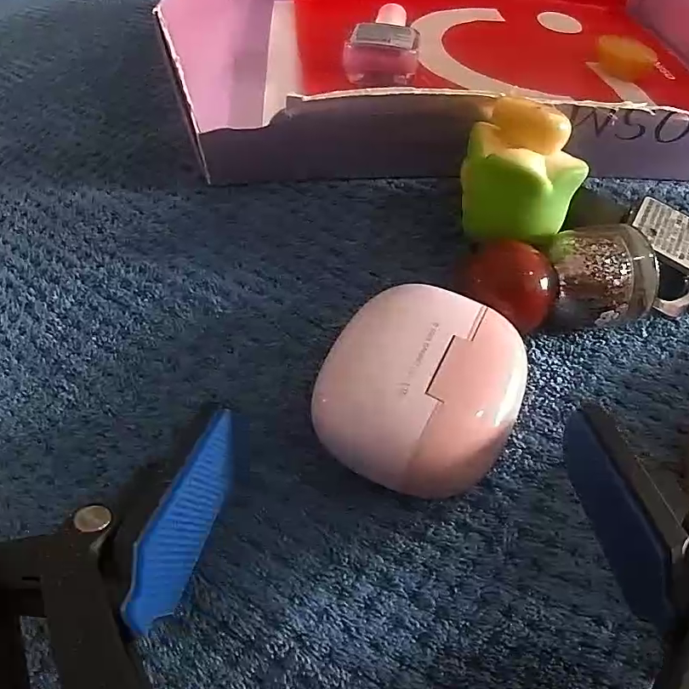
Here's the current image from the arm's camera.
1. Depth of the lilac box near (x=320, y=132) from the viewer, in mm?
163 mm
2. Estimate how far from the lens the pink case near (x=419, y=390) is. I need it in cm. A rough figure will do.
11 cm
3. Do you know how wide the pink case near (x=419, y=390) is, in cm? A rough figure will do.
4 cm
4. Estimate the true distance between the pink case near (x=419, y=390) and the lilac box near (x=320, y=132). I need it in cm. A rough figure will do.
9 cm
